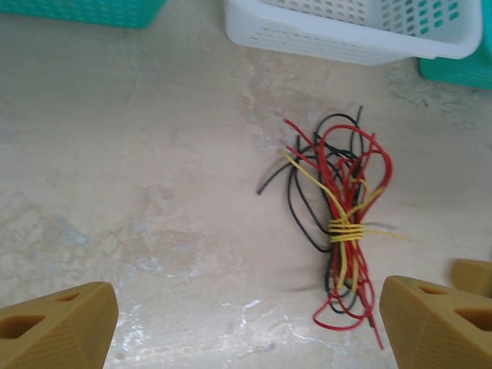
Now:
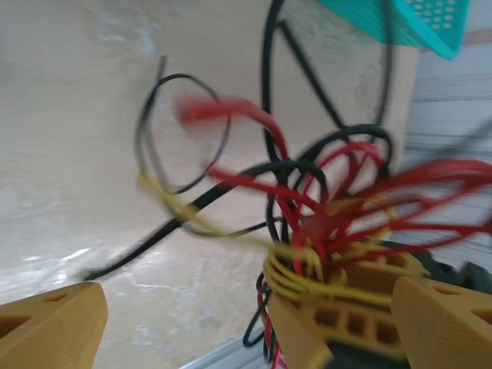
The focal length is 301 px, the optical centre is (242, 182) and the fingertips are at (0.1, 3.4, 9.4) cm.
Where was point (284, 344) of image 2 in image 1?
out of view
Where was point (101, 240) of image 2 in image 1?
[269, 294]
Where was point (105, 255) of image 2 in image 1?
[272, 307]
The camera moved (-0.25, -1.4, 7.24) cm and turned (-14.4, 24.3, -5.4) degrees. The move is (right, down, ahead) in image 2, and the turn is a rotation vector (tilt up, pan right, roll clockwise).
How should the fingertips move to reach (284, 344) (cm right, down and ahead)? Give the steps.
Same point in image 1: out of view, so can't triangulate
Estimated depth ≈ 13.5 cm
Right of the camera = (x - centre x) × depth / focal length = (284 - 242) × 13.5 / 301 = 1.9 cm
Down from the camera = (y - centre y) × depth / focal length = (344 - 182) × 13.5 / 301 = 7.3 cm
From the fingertips = (right, down, depth) - fingertips = (1.9, 7.3, 13.5) - (0.1, 3.4, 9.4) = (1.8, 3.9, 4.1) cm
Between the fingers? no
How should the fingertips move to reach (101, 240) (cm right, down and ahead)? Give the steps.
Same point in image 1: (269, 294)
Lens distortion: small
Without the rotation = (269, 294) rotated by (14.4, -24.3, 5.4) degrees = (132, 213)
Shift in x = 132 - 101 = 31 px
Pixels from centre = 132 - 242 = -110 px
Depth = (focal length × move right - pixels from centre × move ahead) / shift = (301 × (-0.25) - (-110) × 7.24) / 31 = (-75.25 - (-796.4)) / 31 = 721.15 / 31 = 23.3 cm
Right of the camera = (x - centre x) × depth / focal length = (101 - 242) × 23.3 / 301 = -10.9 cm
Down from the camera = (y - centre y) × depth / focal length = (240 - 182) × 23.3 / 301 = 4.5 cm
From the fingertips = (right, down, depth) - fingertips = (-10.9, 4.5, 23.3) - (0.1, 3.4, 9.4) = (-11.0, 1.1, 13.9) cm
Between the fingers? no
